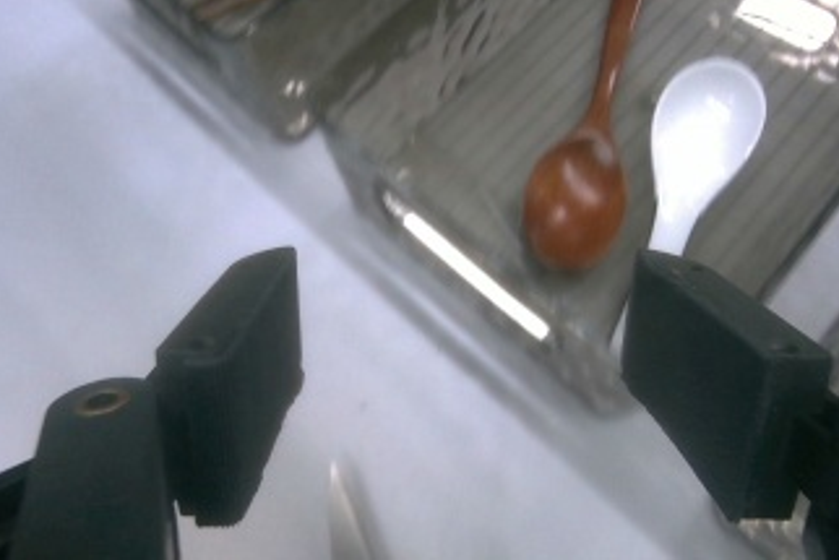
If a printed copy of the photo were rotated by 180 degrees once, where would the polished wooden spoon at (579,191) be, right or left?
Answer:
left
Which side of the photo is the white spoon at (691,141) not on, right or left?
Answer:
left
